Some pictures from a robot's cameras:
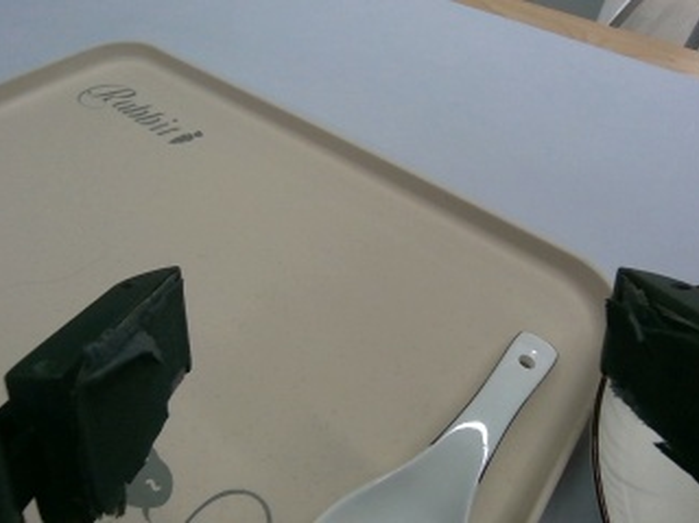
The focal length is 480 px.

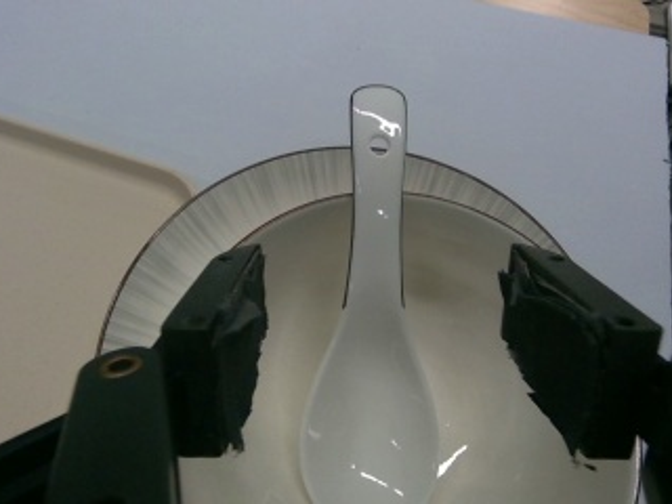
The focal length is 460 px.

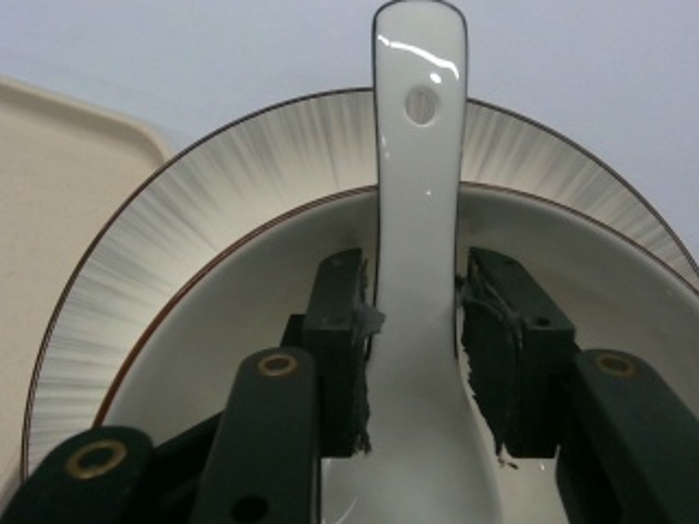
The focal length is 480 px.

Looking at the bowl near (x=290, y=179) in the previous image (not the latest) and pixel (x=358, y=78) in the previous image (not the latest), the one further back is pixel (x=358, y=78) in the previous image (not the latest).
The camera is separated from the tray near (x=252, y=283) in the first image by 0.215 metres.
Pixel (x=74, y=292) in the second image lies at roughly 0.204 metres from the camera.
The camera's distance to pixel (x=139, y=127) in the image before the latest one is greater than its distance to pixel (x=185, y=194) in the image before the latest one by 0.038 metres.
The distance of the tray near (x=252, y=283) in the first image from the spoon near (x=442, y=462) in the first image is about 0.109 metres.
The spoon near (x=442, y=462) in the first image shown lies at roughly 0.164 metres from the camera.
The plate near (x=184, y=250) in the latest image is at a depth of 0.154 metres.
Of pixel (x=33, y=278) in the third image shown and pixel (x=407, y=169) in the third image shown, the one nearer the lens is pixel (x=407, y=169) in the third image shown.
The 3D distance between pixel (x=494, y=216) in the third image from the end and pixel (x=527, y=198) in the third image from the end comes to 0.040 metres.
